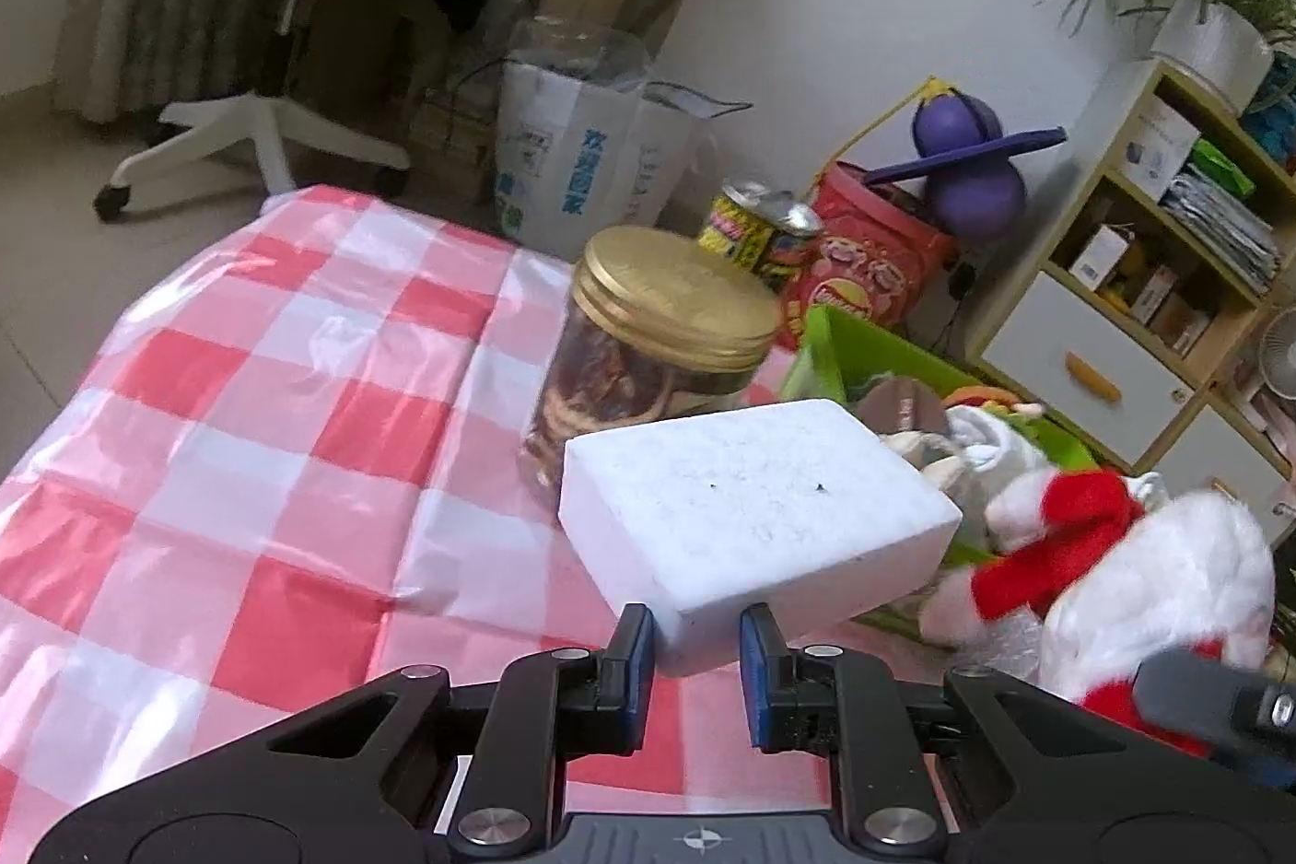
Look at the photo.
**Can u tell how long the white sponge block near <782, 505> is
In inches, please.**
approximately 3.5 inches

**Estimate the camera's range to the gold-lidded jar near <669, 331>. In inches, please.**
approximately 9.1 inches

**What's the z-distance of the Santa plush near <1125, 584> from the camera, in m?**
approximately 0.144 metres

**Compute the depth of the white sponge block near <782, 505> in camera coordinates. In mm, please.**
approximately 162 millimetres

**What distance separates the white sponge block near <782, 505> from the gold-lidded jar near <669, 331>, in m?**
approximately 0.094 metres

